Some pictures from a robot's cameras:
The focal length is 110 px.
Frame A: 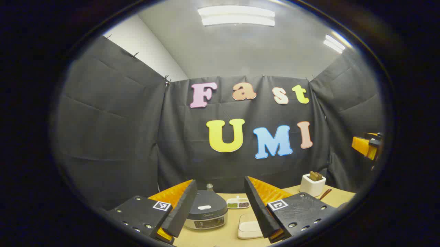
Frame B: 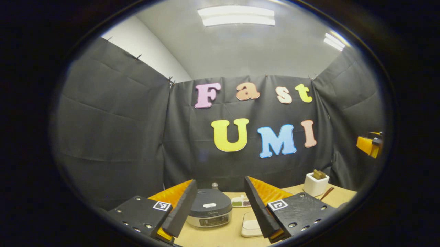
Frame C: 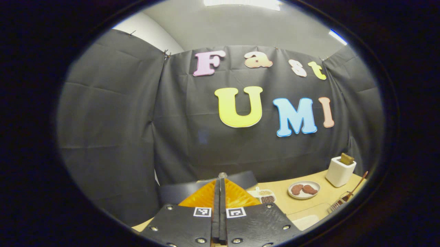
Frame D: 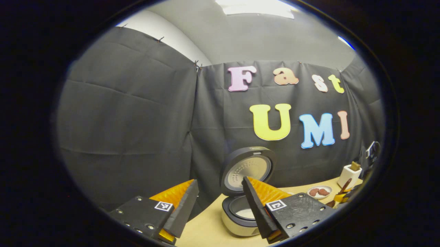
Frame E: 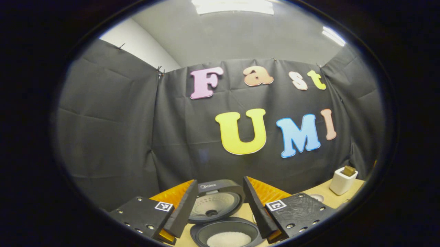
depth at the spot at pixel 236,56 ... 218.7 cm
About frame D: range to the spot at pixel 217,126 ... 98.9 cm
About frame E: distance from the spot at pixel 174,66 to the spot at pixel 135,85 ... 205.1 cm
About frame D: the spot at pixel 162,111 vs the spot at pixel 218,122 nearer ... the spot at pixel 162,111
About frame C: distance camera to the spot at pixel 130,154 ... 57.9 cm
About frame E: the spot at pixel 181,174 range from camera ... 72.2 cm
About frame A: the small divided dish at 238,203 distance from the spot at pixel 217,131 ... 74.4 cm
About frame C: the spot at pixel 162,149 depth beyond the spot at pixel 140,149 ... 14.1 cm
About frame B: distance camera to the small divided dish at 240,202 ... 55.2 cm
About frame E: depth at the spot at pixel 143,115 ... 77.4 cm
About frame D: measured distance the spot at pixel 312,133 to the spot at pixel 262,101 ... 57.7 cm
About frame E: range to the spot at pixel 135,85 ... 71.1 cm
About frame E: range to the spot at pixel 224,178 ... 67.5 cm
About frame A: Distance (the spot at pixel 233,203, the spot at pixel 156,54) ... 297.0 cm
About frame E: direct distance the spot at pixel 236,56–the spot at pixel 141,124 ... 260.3 cm
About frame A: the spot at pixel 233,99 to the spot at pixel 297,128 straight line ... 78.7 cm
